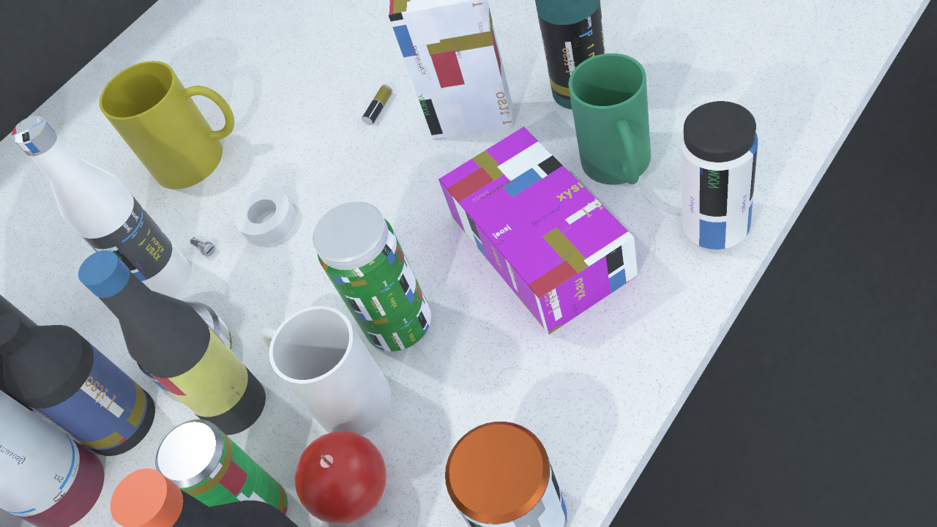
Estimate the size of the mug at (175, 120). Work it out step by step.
True size ~ 13.9 cm
Edge pixels: (132, 66), (214, 170)
Apparent size = sqrt((214 - 132)**2 + (170 - 66)**2) = 132 px
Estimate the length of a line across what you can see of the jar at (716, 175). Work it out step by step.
True size ~ 5.8 cm
Edge pixels: (681, 175), (755, 175)
Apparent size = 755 - 681 = 74 px
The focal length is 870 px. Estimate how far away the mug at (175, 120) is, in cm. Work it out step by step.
Distance from the camera = focal length * true size / apparent size = 870 * 13.9 / 132 = 91.6 cm
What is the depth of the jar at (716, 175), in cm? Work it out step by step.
Distance from the camera = focal length * true size / apparent size = 870 * 5.8 / 74 = 68.2 cm
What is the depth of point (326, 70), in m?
1.05
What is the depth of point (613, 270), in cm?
76.4
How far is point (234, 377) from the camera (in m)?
0.75
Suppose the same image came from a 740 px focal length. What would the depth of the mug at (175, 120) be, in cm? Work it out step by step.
Distance from the camera = focal length * true size / apparent size = 740 * 13.9 / 132 = 77.9 cm
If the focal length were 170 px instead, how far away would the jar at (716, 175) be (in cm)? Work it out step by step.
Distance from the camera = focal length * true size / apparent size = 170 * 5.8 / 74 = 13.3 cm
